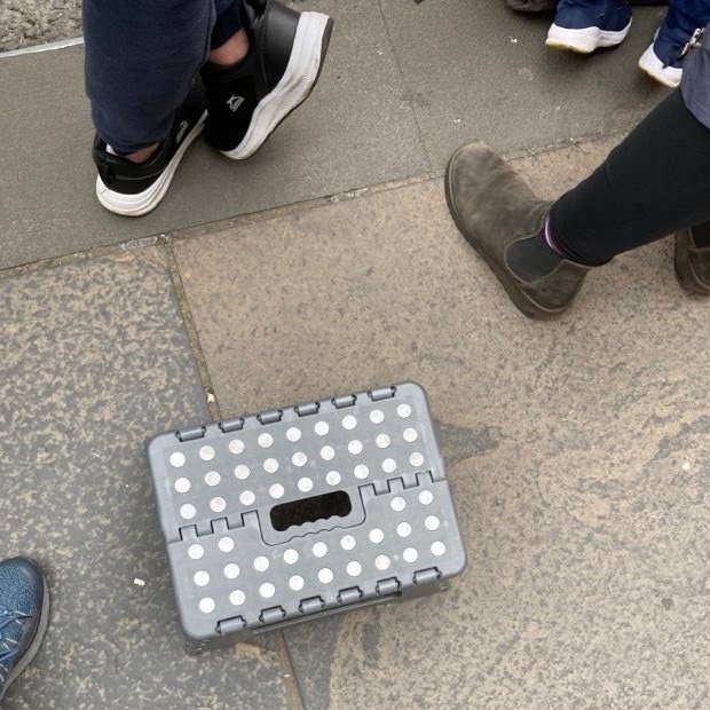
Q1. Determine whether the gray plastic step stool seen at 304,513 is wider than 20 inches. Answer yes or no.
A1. no

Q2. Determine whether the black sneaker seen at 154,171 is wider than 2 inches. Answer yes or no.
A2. yes

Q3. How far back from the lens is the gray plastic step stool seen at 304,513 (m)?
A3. 1.437 meters

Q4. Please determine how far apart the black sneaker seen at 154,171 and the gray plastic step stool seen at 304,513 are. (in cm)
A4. 45.7 centimeters

